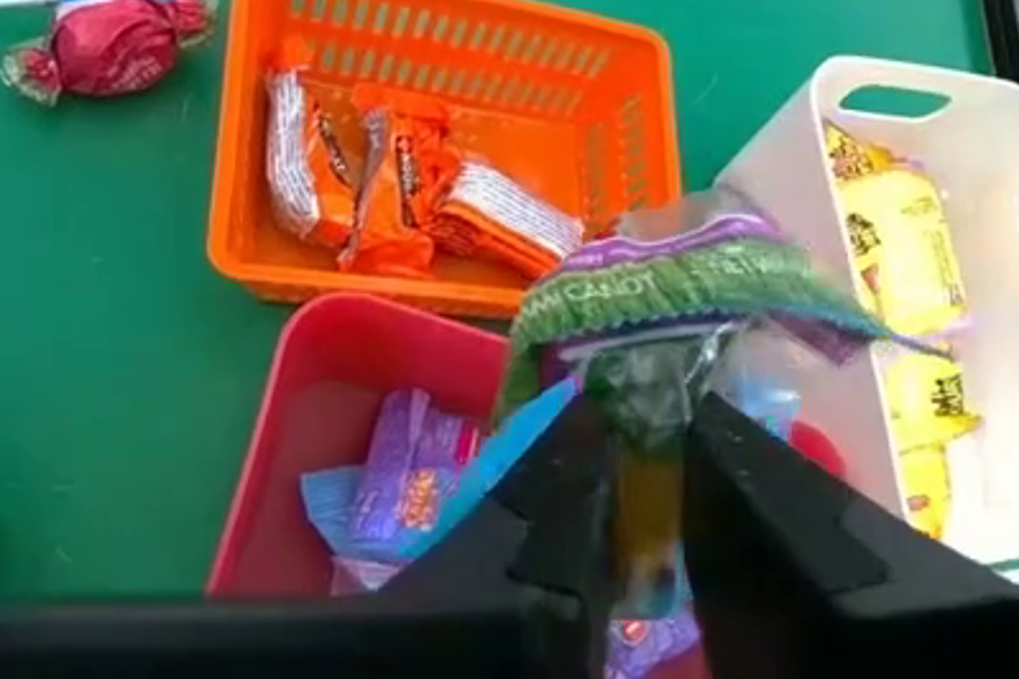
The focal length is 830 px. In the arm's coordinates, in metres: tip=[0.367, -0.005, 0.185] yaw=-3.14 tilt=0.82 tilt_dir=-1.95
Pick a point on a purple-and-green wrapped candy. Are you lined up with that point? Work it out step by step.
Purple-and-green wrapped candy: pixel (695, 292)
Going straight down, the gripper lands at: (376, 559)
Error right in the image ≈ 0.002 m
Error up in the image ≈ 0.017 m
Image right, in the arm's axes = (cos(yaw), sin(yaw)) = (cos(-3.14), sin(-3.14)) = (-1.000, -0.002)
Image up, in the arm's axes = (-sin(yaw), cos(yaw)) = (0.002, -1.000)
Move = error right · image right + error up · image up = 0.002 · (-1.000, -0.002) + 0.017 · (0.002, -1.000) = (-0.002, -0.017) m
New position = tip + move = (0.367, -0.005) + (-0.002, -0.017) = (0.365, -0.022) m
Length of the move = √((-0.002)² + (-0.017)²) = 0.017 m
Lined up (within 0.02 m)? 0.017 < 0.02, so yes
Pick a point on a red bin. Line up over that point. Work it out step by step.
Red bin: pixel (312, 399)
Going straight down, the gripper lands at: (376, 559)
Error right in the image ≈ -0.026 m
Error up in the image ≈ 0.050 m
Image right, in the arm's axes = (cos(yaw), sin(yaw)) = (cos(-3.14), sin(-3.14)) = (-1.000, -0.002)
Image up, in the arm's axes = (-sin(yaw), cos(yaw)) = (0.002, -1.000)
Move = error right · image right + error up · image up = -0.026 · (-1.000, -0.002) + 0.050 · (0.002, -1.000) = (0.026, -0.050) m
New position = tip + move = (0.367, -0.005) + (0.026, -0.050) = (0.393, -0.055) m
Length of the move = √(0.026² + (-0.050)²) = 0.056 m
Already lined up (within 0.02 m)? 0.056 ≥ 0.02, so no
